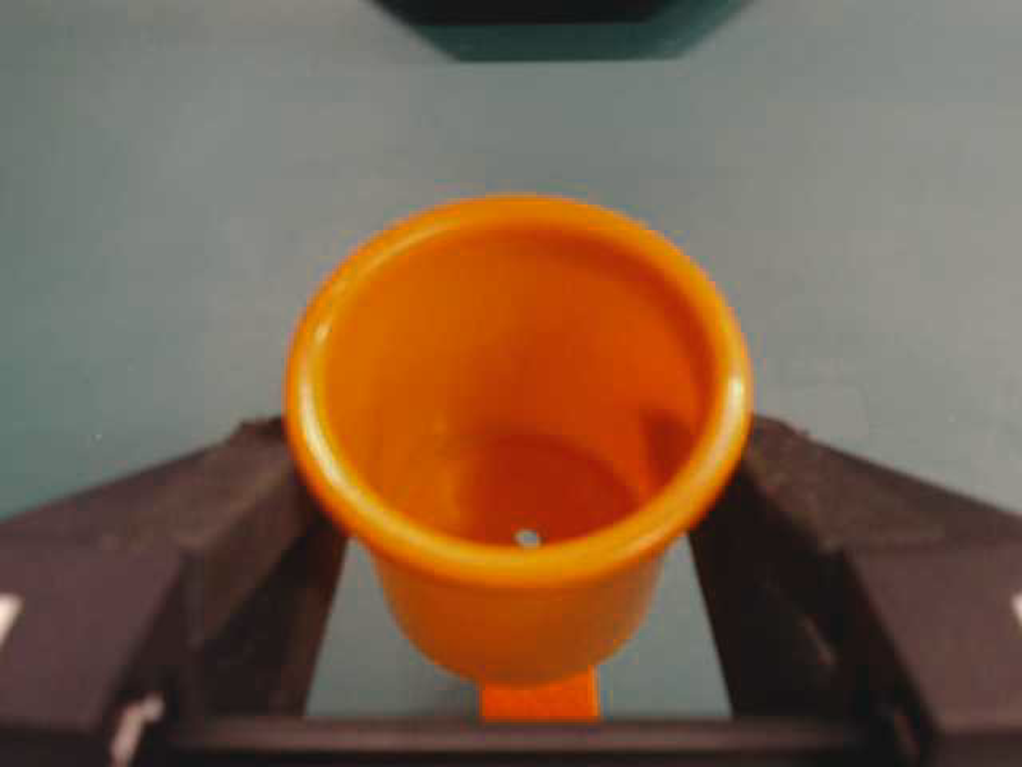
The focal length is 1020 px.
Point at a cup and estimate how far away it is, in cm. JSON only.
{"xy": [519, 384], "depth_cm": 15.5}
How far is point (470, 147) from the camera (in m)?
0.333
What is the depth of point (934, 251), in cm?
30.3
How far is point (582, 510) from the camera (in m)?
0.162
